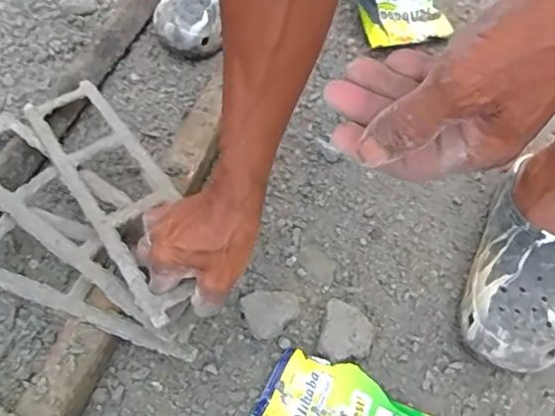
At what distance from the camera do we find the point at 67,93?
0.698 metres

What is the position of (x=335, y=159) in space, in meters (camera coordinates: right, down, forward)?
(0.072, -0.061, 0.703)

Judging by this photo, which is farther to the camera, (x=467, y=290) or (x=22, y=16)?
(x=22, y=16)

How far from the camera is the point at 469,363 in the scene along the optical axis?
566 mm

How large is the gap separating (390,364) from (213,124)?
0.339 meters

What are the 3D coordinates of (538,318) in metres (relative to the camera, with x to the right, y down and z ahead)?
(0.257, 0.109, 0.552)

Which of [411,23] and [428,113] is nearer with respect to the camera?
[428,113]

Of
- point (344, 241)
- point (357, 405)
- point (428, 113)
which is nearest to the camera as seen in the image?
point (428, 113)

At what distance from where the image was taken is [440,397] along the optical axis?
1.805 feet

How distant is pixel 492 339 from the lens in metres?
0.537

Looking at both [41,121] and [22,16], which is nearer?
[41,121]

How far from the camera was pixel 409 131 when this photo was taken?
26.0 cm

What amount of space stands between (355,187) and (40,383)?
402 mm

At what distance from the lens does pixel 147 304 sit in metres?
0.475

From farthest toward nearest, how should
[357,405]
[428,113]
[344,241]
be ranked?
[344,241] > [357,405] > [428,113]

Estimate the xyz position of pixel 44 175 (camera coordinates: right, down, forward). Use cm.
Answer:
(-25.5, -3.5, 61.2)

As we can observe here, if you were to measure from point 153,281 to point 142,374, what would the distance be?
13.2 centimetres

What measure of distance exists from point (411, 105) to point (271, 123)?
159 millimetres

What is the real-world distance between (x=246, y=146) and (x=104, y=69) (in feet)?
1.423

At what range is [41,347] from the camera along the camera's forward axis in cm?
56.7

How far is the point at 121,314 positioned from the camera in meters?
0.536

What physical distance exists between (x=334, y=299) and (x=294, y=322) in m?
0.048

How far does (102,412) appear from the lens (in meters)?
0.536
